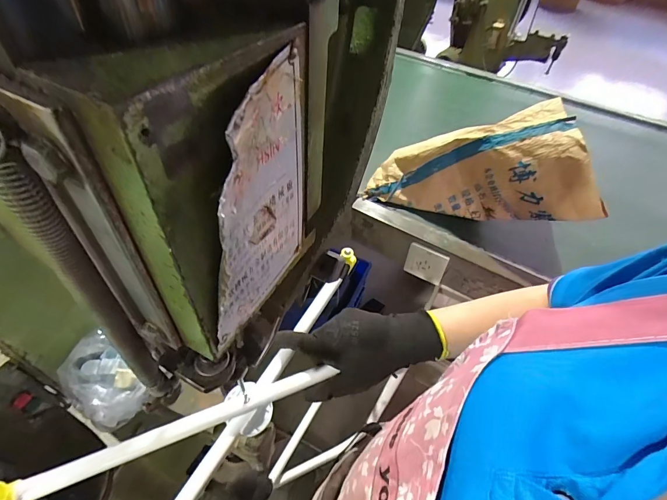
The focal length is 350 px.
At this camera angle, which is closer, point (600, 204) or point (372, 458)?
point (372, 458)

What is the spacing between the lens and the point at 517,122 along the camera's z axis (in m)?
0.771

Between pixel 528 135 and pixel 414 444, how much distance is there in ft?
2.232

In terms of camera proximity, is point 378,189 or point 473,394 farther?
point 378,189

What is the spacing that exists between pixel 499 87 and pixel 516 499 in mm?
1672

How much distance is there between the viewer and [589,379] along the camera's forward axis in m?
0.176

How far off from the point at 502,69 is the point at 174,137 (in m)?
2.643

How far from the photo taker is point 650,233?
1.354 m

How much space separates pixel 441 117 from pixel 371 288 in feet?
2.786

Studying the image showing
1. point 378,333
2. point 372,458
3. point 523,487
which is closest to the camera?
point 523,487

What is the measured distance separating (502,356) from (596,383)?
1.86 inches

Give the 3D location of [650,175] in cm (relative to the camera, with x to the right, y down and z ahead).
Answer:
(115.2, -27.2, 127.6)

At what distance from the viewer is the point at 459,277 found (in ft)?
2.551

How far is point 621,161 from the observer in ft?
4.143

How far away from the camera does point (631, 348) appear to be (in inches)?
6.90

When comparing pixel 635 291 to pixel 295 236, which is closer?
pixel 295 236

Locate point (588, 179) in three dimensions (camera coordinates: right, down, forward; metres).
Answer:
(0.451, -0.125, 0.621)

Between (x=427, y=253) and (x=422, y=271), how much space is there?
0.211 feet

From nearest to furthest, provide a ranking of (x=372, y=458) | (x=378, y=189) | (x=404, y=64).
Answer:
(x=372, y=458), (x=378, y=189), (x=404, y=64)

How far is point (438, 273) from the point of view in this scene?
797 mm

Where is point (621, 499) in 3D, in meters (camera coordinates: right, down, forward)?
(0.109, 0.094, 0.133)

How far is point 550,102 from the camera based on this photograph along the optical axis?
760 millimetres

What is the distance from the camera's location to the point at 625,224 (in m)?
1.364
